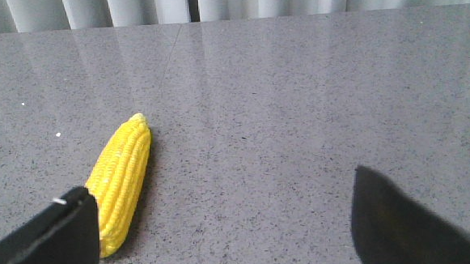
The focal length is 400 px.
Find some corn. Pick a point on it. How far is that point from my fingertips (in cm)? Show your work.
Where the fingertips would meet: at (230, 212), depth ≈ 11.7 cm
Corn: at (115, 180), depth ≈ 35.4 cm
Ahead = object depth − fingertip depth = 35.4 − 11.7 = 23.7 cm
Right of the fingertips ≈ -9.6 cm
Down from the fingertips ≈ 3.7 cm
Total distance = √(ahead² + right² + down²) = √(23.7² + (-9.6)² + 3.7²) = 25.8 cm
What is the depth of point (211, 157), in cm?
43.9
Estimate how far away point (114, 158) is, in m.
0.377
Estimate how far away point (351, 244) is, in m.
0.334
